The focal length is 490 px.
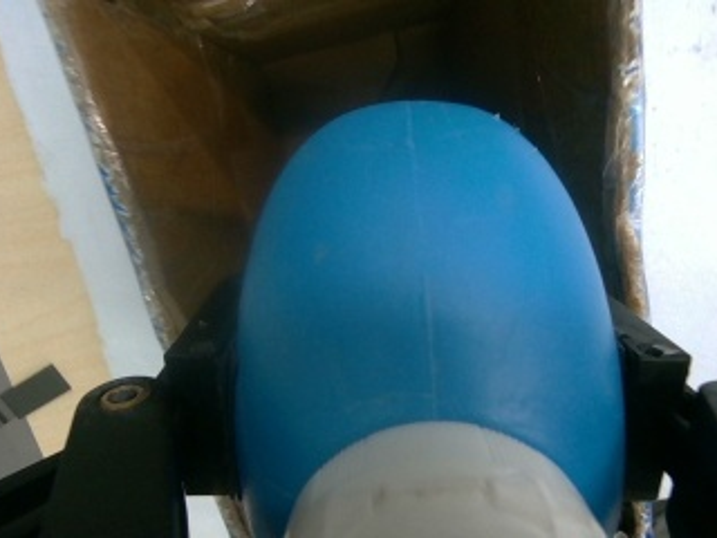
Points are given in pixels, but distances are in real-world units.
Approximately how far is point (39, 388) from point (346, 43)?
0.287 metres

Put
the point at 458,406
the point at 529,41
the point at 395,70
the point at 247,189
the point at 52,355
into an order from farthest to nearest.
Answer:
the point at 52,355 → the point at 395,70 → the point at 247,189 → the point at 529,41 → the point at 458,406

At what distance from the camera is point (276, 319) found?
0.074 m

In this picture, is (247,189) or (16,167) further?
(16,167)

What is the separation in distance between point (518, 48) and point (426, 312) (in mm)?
102

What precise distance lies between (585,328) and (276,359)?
4.6 centimetres

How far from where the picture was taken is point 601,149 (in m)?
0.097

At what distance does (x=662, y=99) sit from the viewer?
246 millimetres

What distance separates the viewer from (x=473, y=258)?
2.80 inches

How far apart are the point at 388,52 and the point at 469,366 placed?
21.0 centimetres

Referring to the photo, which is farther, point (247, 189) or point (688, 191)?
point (688, 191)

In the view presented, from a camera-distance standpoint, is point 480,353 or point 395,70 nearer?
point 480,353

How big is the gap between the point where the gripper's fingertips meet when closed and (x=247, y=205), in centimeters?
7.8

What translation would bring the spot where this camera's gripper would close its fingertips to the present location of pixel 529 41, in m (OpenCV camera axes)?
(0.037, -0.067, 0.013)

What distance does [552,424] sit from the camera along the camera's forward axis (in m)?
0.065

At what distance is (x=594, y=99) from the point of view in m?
0.097

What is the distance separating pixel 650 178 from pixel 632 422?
0.222m

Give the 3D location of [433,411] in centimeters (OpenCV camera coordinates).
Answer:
(1.0, 1.8, 6.3)

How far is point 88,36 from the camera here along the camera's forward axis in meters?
0.094

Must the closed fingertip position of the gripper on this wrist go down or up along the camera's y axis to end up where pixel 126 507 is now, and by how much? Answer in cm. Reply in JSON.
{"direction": "down", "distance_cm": 1.8}

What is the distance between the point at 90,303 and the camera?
29.5cm

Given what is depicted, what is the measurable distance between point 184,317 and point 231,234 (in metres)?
0.053

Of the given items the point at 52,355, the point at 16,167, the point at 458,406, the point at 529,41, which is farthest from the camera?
the point at 52,355

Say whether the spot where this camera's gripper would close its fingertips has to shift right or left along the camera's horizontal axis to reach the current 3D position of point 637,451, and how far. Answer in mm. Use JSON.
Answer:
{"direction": "right", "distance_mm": 37}

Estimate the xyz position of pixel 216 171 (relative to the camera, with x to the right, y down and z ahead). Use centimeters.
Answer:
(-4.3, -2.9, 14.6)

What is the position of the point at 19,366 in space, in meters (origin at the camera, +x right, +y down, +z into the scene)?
(-0.221, 0.063, 0.311)

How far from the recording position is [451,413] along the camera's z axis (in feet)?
0.207
